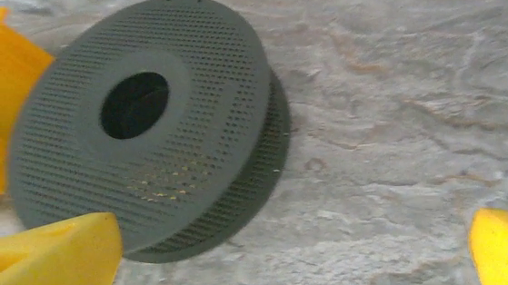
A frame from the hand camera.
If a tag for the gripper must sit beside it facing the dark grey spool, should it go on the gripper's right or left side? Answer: Left
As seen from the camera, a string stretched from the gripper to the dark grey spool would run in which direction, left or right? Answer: Left
